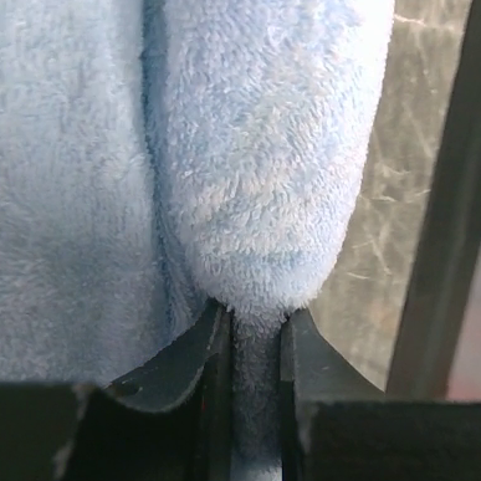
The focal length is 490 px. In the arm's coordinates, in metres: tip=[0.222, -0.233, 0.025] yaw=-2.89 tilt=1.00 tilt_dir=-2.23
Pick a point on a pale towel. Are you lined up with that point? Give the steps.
Pale towel: at (260, 129)
Going straight down, the gripper lands at: (223, 286)
Error right in the image ~ -0.016 m (measured in the arm's xy plane; from this camera angle, the point appears right of the landing spot)
Error up in the image ~ 0.054 m
Image right, in the arm's axes = (cos(yaw), sin(yaw)) = (cos(-2.89), sin(-2.89)) = (-0.969, -0.249)
Image up, in the arm's axes = (-sin(yaw), cos(yaw)) = (0.249, -0.969)
Move = error right * image right + error up * image up = -0.016 * (-0.969, -0.249) + 0.054 * (0.249, -0.969) = (0.029, -0.048) m
New position = tip + move = (0.222, -0.233) + (0.029, -0.048) = (0.251, -0.281) m
Distance to move = sqrt(0.029**2 + (-0.048)**2) = 0.056 m
Lined up (within 0.02 m)? 0.056 >= 0.02, so no
